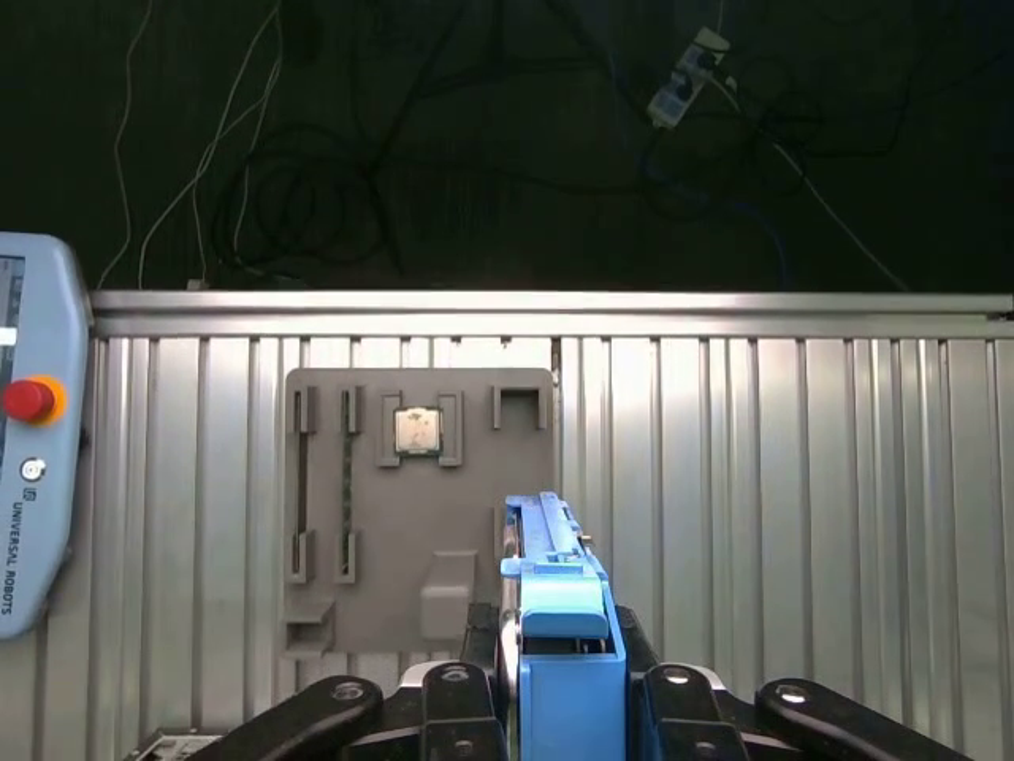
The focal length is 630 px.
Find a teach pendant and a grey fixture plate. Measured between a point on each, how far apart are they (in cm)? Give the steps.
Teach pendant: pixel (32, 446), depth ≈ 45.0 cm
Grey fixture plate: pixel (420, 525), depth ≈ 48.1 cm
Offset in the image plane ≈ 28.5 cm
Depth offset = 48.1 − 45.0 = 3.1 cm
Distance = √(offset in the image plane² + depth offset²) = √(28.5² + 3.1²) = 28.7 cm
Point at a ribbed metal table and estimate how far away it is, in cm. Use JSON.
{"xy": [761, 478], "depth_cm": 50.2}
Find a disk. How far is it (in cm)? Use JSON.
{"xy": [558, 595], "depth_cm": 13.5}
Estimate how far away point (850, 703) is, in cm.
10.4
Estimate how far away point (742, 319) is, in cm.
50.7
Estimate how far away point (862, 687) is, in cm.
49.4
